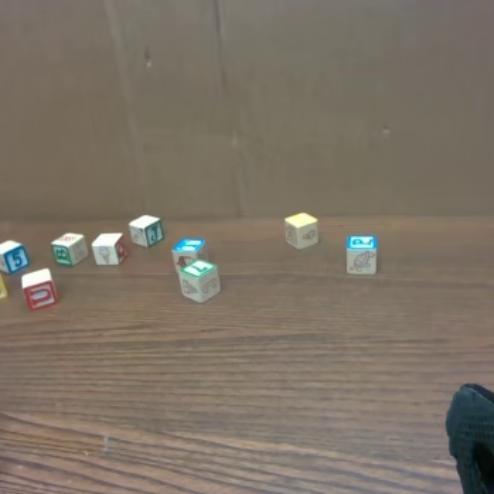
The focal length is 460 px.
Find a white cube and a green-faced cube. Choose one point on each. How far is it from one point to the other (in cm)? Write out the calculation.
White cube: at (109, 248), depth: about 55.6 cm
Green-faced cube: at (200, 279), depth: about 45.9 cm
Difference in the image plane: about 11.9 cm
Depth difference = 55.6 - 45.9 = 9.7 cm
Total distance = sqrt(difference in the image plane^2 + depth difference^2) = sqrt(11.9^2 + 9.7^2) = 15.4 cm
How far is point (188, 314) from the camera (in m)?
0.451
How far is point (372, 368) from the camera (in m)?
0.355
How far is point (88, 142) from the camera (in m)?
0.675
